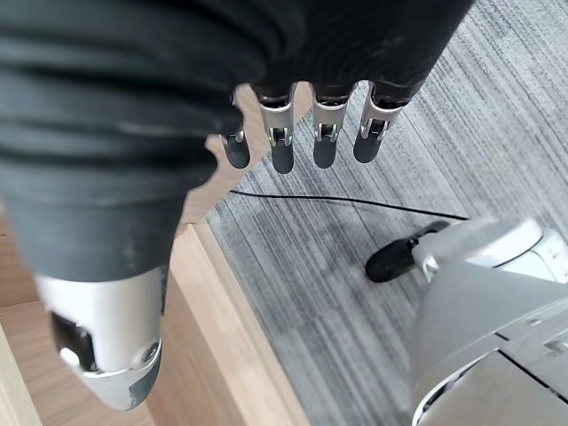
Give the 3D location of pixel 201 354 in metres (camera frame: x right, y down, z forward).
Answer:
(-0.160, 0.303, 0.659)

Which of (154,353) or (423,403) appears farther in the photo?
(423,403)

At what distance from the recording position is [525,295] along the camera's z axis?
0.168m

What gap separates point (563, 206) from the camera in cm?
49.7

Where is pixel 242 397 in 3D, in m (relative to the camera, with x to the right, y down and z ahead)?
(-0.062, 0.387, 0.634)

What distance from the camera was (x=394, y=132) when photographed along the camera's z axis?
0.574m

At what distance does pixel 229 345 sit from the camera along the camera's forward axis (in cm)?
63.9

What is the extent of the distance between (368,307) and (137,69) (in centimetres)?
64.3

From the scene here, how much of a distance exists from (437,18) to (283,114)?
79 millimetres

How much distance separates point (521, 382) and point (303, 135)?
1.929ft

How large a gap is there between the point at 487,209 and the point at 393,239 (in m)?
0.175

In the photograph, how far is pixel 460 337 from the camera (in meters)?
0.164

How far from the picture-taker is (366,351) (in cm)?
61.0

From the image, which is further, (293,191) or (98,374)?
(293,191)

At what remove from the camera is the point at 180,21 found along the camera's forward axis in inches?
1.55

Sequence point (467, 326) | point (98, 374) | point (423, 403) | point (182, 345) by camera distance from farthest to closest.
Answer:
point (182, 345)
point (467, 326)
point (423, 403)
point (98, 374)

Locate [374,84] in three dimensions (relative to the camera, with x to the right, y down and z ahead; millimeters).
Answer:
(41, -55, 110)

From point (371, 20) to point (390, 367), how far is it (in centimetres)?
68.1

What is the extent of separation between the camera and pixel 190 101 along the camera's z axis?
1.90 inches

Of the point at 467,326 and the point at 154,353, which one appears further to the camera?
the point at 467,326

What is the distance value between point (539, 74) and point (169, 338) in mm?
937

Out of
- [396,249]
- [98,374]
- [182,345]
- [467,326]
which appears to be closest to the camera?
[98,374]

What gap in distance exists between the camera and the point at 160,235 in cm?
5.7
